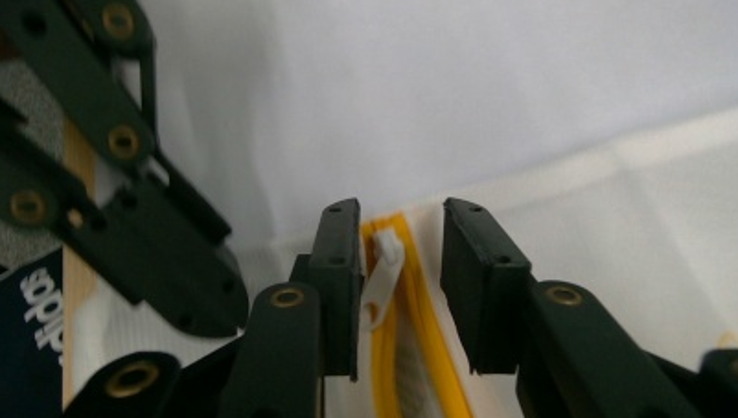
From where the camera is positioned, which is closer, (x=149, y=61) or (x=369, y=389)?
(x=149, y=61)

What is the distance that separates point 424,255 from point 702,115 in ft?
0.372

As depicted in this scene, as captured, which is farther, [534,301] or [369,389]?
[369,389]

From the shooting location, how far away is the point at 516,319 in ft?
0.222

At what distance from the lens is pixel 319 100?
135 mm

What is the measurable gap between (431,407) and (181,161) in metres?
0.104

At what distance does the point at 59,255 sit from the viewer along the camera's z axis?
0.599 ft

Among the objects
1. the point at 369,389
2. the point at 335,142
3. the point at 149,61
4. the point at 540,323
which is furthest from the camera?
the point at 335,142

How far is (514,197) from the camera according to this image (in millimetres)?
126

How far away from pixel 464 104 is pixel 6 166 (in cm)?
12.1

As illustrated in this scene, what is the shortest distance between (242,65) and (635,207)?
13.8cm

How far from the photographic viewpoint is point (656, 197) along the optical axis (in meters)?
0.126

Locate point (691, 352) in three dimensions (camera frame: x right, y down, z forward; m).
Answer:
(0.089, 0.040, 0.111)

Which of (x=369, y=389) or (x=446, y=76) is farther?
(x=446, y=76)

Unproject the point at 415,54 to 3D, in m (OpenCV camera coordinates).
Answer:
(0.016, -0.055, 0.142)

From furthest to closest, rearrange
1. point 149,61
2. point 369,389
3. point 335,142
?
point 335,142
point 369,389
point 149,61

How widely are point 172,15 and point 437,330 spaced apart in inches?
5.56

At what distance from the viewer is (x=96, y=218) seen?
0.078 metres

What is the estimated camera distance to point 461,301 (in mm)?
79

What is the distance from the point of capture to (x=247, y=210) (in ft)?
0.401

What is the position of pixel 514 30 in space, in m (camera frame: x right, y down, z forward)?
(0.054, -0.066, 0.146)

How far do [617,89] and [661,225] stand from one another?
0.050 m

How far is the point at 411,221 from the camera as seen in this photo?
12.2cm
